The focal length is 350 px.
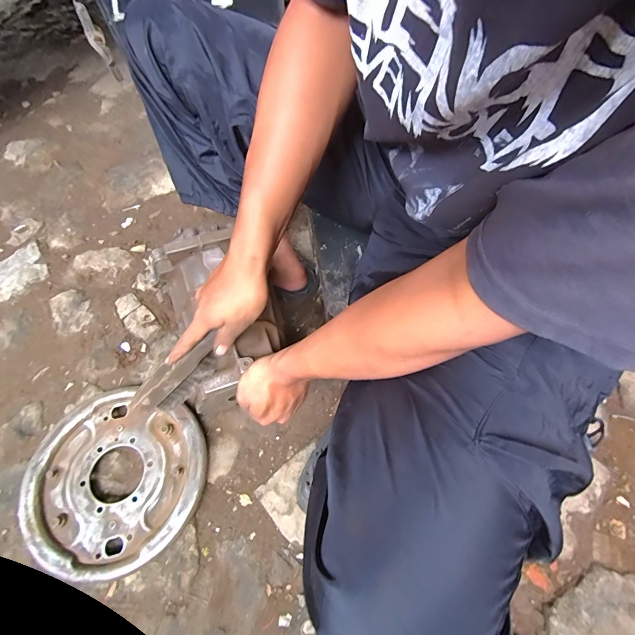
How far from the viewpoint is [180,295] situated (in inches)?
20.77

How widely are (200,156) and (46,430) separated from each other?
0.592m

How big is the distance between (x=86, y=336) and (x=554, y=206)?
868 millimetres

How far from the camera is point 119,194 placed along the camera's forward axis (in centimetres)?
93.8

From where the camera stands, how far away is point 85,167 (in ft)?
3.261

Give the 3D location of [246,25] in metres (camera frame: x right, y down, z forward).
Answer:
(-0.087, -0.358, 0.424)

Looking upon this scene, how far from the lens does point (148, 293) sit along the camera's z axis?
0.801 meters

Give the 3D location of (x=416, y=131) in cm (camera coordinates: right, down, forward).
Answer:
(7.7, -14.4, 26.7)

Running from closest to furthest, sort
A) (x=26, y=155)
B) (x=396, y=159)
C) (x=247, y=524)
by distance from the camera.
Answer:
(x=396, y=159)
(x=247, y=524)
(x=26, y=155)

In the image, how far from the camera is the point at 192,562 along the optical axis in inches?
22.19

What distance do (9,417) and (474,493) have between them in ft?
2.797

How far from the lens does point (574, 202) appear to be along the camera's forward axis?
152 millimetres

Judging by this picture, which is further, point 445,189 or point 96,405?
point 96,405

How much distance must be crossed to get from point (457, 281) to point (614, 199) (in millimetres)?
91

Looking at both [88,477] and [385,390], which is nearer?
[385,390]

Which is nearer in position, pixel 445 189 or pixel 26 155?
pixel 445 189

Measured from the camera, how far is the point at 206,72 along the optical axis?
16.89 inches

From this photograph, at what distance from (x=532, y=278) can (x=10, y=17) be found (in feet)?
7.244

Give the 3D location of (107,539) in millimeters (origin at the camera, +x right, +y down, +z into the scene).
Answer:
(-338, 356, 556)

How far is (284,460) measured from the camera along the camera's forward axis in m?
0.634

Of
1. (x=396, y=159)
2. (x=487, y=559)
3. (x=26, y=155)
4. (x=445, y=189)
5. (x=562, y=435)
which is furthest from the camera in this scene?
(x=26, y=155)

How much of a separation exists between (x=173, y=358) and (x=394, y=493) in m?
0.321

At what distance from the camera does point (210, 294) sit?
0.375 metres
